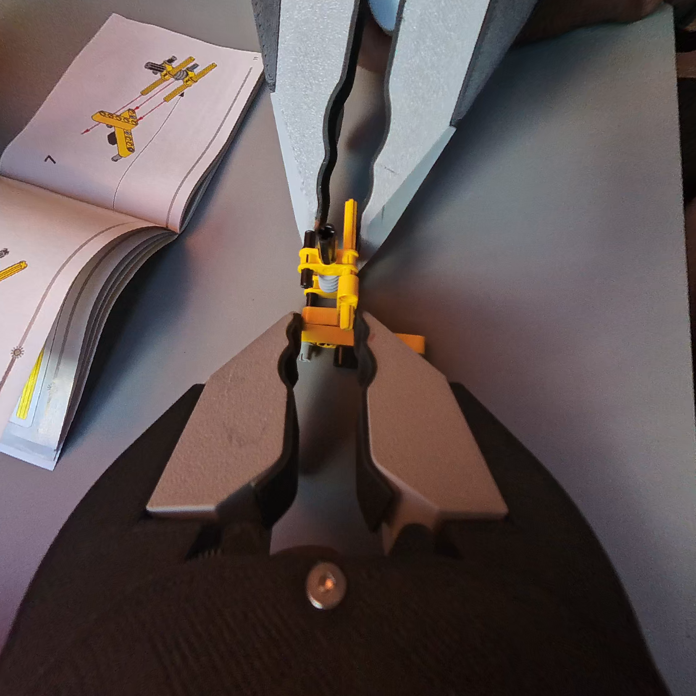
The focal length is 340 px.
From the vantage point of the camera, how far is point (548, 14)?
0.20m

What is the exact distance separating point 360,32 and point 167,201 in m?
0.11

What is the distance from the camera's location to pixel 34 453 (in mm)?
131

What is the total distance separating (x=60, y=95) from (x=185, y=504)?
0.24 meters

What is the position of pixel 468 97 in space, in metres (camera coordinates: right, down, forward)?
(0.039, -0.082, 0.114)

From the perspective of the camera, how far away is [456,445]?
7.8 centimetres

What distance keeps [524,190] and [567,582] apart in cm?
18.1

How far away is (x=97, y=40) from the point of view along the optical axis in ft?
0.62

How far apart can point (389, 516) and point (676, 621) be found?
14.5 cm

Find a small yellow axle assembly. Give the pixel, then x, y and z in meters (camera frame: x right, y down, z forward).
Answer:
(330, 270), at (-0.007, -0.030, 0.131)

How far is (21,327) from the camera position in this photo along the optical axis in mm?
107

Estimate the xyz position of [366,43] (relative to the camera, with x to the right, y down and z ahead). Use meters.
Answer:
(0.009, -0.158, 0.178)

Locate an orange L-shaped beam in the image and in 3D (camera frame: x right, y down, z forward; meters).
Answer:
[321, 316], at (-0.011, -0.013, 0.139)

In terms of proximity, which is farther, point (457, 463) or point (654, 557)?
point (654, 557)

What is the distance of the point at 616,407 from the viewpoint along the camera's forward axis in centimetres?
15.4

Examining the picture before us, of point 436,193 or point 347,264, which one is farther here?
point 436,193

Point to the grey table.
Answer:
(537, 338)

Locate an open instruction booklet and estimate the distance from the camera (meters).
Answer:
(57, 250), 0.116 meters

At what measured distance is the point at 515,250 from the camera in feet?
0.56

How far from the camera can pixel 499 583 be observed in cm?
5.2

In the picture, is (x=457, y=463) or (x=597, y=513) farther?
(x=597, y=513)
